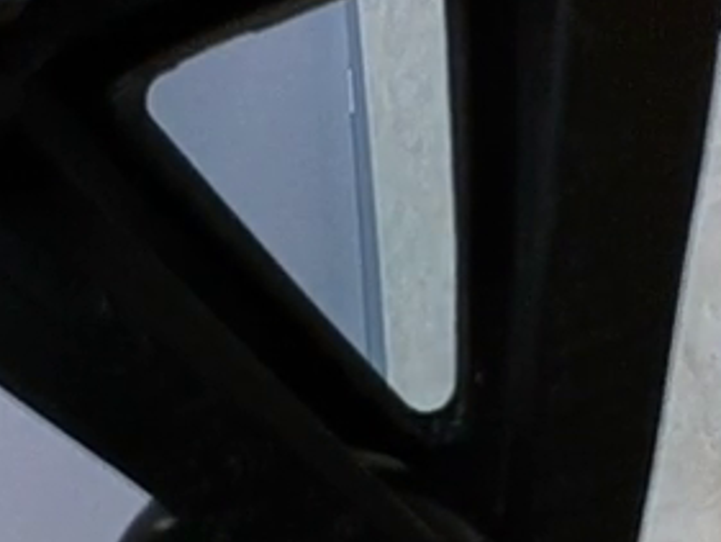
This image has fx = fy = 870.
Depth ordering question: the spot at pixel <324, 502> in front of the spot at pixel <286, 193> relative to the camera? Answer yes or no. yes
Depth ordering question: the spot at pixel <237, 65> in front of the spot at pixel <432, 237> relative to the camera? Answer yes or no. no
Depth ordering question: the spot at pixel <422, 448> in front of the spot at pixel <442, 301> relative to the camera? Answer yes or no. yes
What's the camera depth reading for the spot at pixel <357, 525>, in inches? No need to be exact. roughly 2 in
Measure how far the spot at pixel <324, 502> and the spot at pixel <286, 193> are from each other. In inches, please. No need to be exact. roughly 24 in
How far is it from the spot at pixel <422, 448> over to the spot at pixel <442, 301>, in inches? No need to be exact. roughly 20 in
